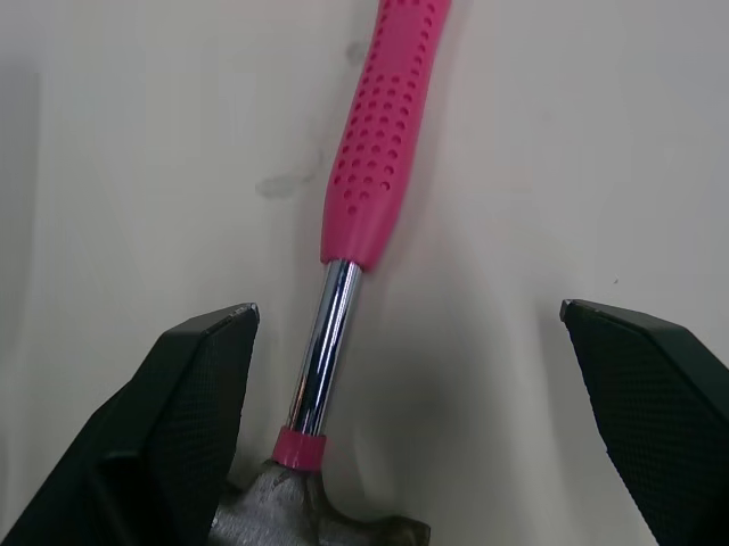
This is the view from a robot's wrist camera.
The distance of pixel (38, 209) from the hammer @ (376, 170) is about 11 cm.
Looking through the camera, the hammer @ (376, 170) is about 12 cm away.
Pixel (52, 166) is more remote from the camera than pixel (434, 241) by 3 cm.
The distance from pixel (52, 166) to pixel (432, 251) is 13 cm.
